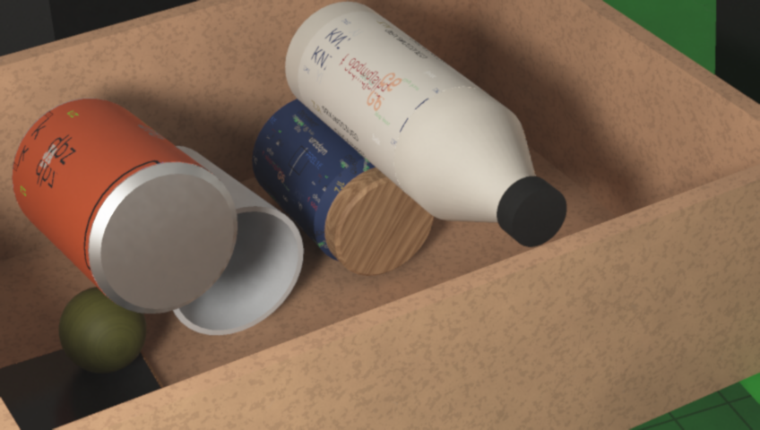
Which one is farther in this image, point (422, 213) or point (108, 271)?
point (422, 213)

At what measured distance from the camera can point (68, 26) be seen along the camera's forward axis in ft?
8.10

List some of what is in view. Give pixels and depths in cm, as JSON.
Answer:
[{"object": "jar", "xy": [337, 193], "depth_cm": 90.0}, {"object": "can", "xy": [125, 205], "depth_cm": 77.1}]

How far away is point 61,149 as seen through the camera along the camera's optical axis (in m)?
0.82

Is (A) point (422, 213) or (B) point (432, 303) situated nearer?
(B) point (432, 303)

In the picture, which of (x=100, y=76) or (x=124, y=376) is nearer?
(x=124, y=376)

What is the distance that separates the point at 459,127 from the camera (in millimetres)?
808

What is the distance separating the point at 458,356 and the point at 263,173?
0.25m

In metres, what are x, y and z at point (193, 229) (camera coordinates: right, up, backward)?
(-0.086, -0.007, -0.793)

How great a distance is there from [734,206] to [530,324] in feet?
0.37

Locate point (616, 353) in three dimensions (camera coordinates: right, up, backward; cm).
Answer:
(10.8, -6.4, -79.3)

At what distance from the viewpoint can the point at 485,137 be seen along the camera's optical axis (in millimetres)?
805

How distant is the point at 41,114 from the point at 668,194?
33.5cm

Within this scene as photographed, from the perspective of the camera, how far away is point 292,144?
93.2 cm

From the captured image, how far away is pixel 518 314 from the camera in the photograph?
74.6 centimetres

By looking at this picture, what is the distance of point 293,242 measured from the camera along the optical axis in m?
0.89

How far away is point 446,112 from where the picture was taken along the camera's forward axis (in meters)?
0.81

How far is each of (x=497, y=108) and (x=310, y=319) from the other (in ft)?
0.53
